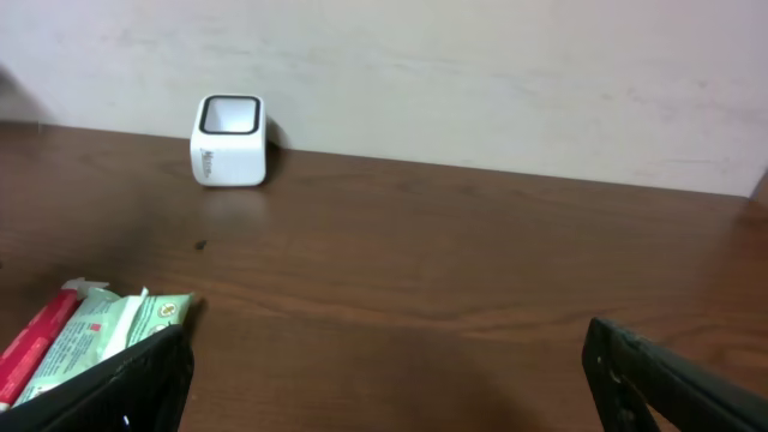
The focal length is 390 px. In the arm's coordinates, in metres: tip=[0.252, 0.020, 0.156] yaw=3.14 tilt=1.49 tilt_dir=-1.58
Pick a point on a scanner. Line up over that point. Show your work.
Scanner: pixel (229, 139)
Where the gripper would land: below the picture
Error right in the picture ≈ -0.180 m
Error up in the picture ≈ 0.388 m
Picture right, in the arm's axes = (cos(yaw), sin(yaw)) = (cos(3.14), sin(3.14)) = (-1.000, 0.002)
Picture up, in the arm's axes = (-sin(yaw), cos(yaw)) = (-0.002, -1.000)
Move = error right * picture right + error up * picture up = -0.180 * (-1.000, 0.002) + 0.388 * (-0.002, -1.000) = (0.179, -0.388) m
Target = tip + move = (0.252, 0.020) + (0.179, -0.388) = (0.431, -0.368) m
Distance to move = sqrt(0.179^2 + (-0.388)^2) = 0.427 m
Lined up to begin with (within 0.02 m)? 0.427 >= 0.02, so no
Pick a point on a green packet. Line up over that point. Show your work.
Green packet: pixel (102, 336)
Where the gripper would land: below the picture
Error right in the picture ≈ -0.179 m
Error up in the picture ≈ 0.119 m
Picture right, in the arm's axes = (cos(yaw), sin(yaw)) = (cos(3.14), sin(3.14)) = (-1.000, 0.002)
Picture up, in the arm's axes = (-sin(yaw), cos(yaw)) = (-0.002, -1.000)
Move = error right * picture right + error up * picture up = -0.179 * (-1.000, 0.002) + 0.119 * (-0.002, -1.000) = (0.179, -0.119) m
Target = tip + move = (0.252, 0.020) + (0.179, -0.119) = (0.431, -0.099) m
Distance to move = sqrt(0.179^2 + (-0.119)^2) = 0.215 m
Lined up to begin with (within 0.02 m)? 0.215 >= 0.02, so no
